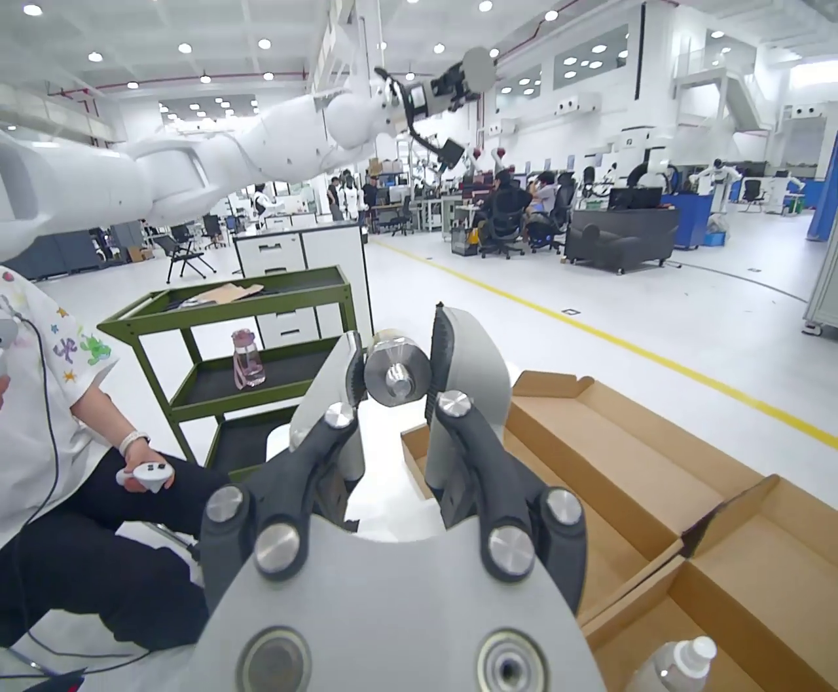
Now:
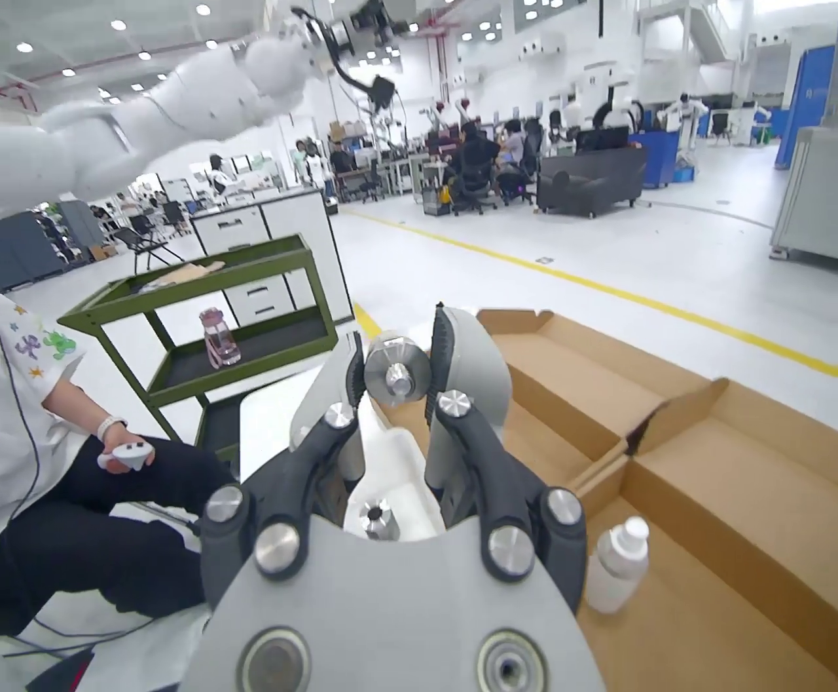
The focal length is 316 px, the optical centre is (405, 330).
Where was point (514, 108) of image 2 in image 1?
[546, 160]
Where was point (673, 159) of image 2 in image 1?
[704, 222]
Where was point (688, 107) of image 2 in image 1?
[721, 172]
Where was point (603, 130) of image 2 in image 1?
[636, 189]
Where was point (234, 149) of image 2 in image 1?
hidden
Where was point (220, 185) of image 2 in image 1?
[261, 206]
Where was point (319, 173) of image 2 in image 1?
[354, 204]
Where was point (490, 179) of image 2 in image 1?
[520, 226]
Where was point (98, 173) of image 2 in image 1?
[173, 204]
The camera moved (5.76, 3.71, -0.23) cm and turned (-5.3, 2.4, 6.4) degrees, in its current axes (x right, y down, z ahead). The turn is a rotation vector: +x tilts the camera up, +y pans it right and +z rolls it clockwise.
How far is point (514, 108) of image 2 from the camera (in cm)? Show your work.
Match in image 1: (546, 160)
Lens distortion: too large to triangulate
Depth ~ 554.8 cm
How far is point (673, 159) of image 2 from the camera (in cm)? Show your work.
Match in image 1: (704, 222)
Lens distortion: too large to triangulate
Depth ~ 324.9 cm
